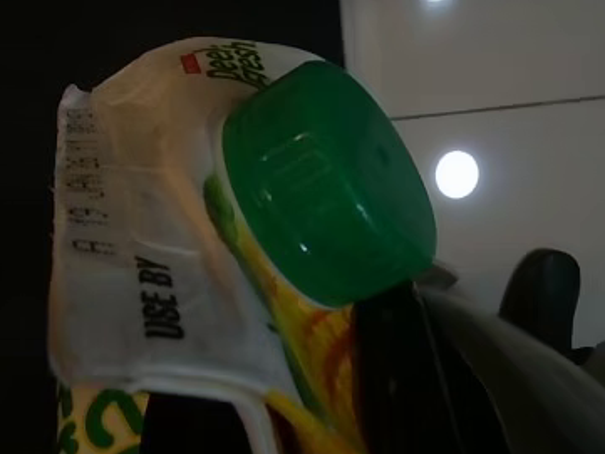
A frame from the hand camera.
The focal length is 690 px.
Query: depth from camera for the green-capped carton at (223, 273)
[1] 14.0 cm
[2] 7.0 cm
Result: 2
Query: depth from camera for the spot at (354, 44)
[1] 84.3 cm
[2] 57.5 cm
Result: 2
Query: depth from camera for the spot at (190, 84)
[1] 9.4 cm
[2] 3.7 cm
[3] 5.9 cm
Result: 1
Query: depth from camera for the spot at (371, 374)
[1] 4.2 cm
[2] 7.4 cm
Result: 2
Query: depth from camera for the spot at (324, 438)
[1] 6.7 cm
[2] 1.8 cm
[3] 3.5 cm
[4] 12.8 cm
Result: 1
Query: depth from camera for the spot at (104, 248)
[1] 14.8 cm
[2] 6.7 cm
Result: 2
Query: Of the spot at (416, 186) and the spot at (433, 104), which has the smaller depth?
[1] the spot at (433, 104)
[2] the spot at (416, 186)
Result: 2
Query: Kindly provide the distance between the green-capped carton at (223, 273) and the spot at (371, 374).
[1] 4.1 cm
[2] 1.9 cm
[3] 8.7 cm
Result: 2
